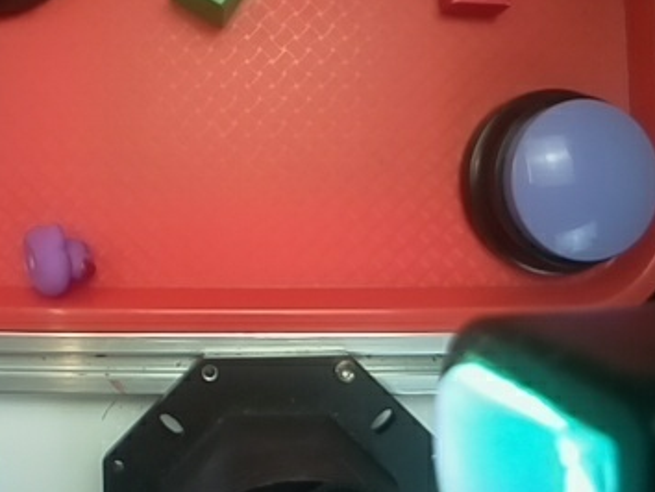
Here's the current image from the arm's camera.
<question>Can you estimate how far the surface at (485, 172) is from the surface at (191, 424)?</question>
<answer>6.7 in.</answer>
<question>is the camera less than 20 in away from the surface at (485, 172)
(yes/no)</question>
<answer>Yes.</answer>
<question>Please compute the straight-line distance between the surface at (302, 15) and the surface at (335, 148).</question>
<answer>2.6 in.</answer>
<question>distance the surface at (241, 326) and the surface at (322, 26)</question>
<answer>5.7 in.</answer>
<question>Please tell me the depth of the surface at (322, 26) as seen from the camera.</question>
<answer>11.3 in.</answer>
<question>Say the depth of the surface at (335, 148).</question>
<answer>11.4 in.</answer>
